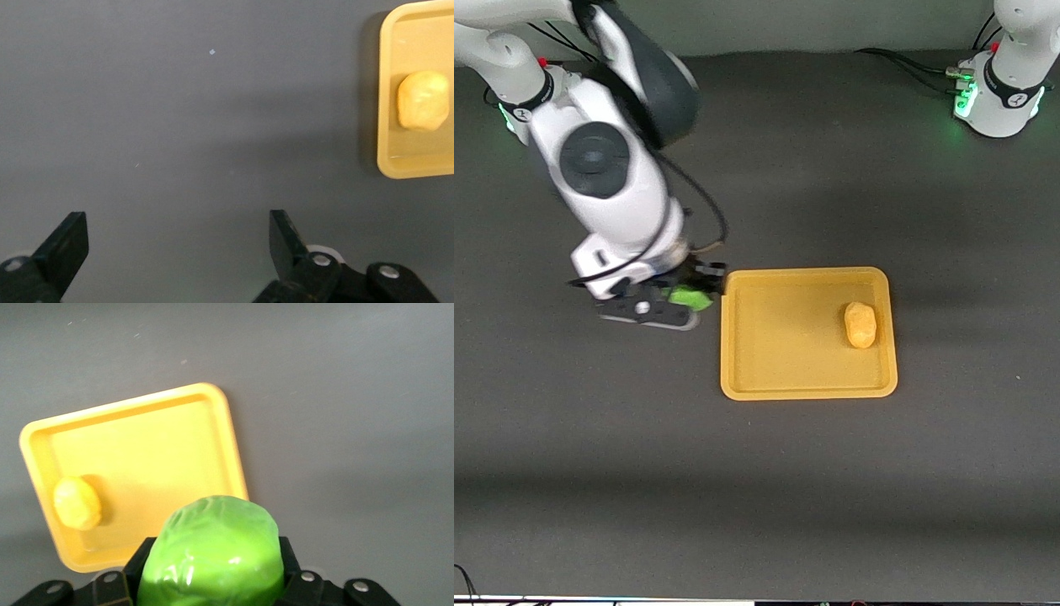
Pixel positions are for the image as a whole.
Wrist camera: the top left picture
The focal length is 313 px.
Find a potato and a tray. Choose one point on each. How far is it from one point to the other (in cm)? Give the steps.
Potato: at (421, 100), depth ≈ 44.2 cm
Tray: at (390, 77), depth ≈ 45.5 cm
Offset across the image ≈ 5.1 cm
Depth offset = 45.5 − 44.2 = 1.3 cm
Total distance = √(offset across the image² + depth offset²) = √(5.1² + 1.3²) = 5.3 cm
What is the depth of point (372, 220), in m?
0.54
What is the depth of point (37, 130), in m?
0.52
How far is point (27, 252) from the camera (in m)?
0.59
